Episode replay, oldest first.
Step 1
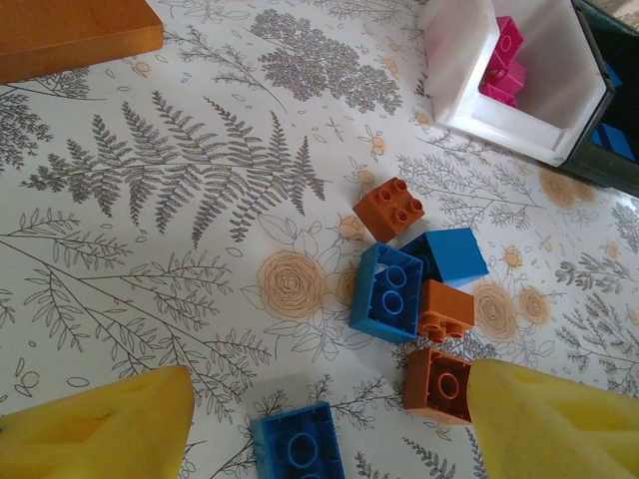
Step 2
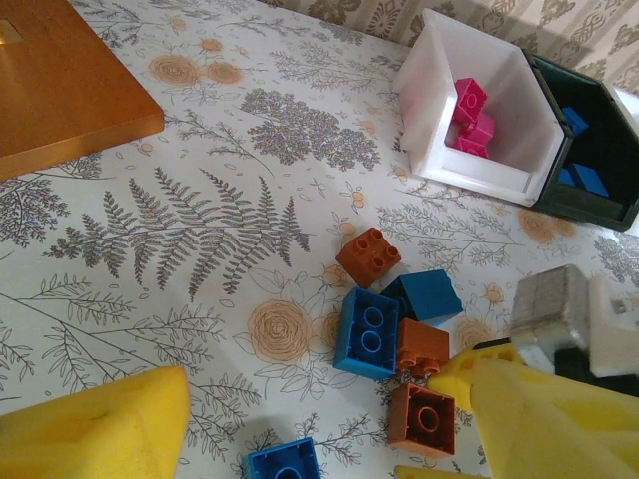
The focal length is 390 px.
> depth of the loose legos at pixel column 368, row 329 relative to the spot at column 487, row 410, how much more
0.151 m.
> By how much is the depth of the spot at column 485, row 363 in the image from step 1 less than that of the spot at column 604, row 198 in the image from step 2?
0.290 m.
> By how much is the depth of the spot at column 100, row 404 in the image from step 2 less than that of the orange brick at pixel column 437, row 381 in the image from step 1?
0.130 m.
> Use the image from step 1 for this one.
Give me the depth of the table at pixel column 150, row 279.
0.186 m.
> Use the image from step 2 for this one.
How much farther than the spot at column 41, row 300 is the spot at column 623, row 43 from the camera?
0.354 m.
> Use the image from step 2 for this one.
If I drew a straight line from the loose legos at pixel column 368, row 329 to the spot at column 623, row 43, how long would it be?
0.615 m.
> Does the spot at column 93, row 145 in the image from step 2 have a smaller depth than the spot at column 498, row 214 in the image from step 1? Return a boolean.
True
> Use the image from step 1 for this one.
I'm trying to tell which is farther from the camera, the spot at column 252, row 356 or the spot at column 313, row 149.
The spot at column 313, row 149.
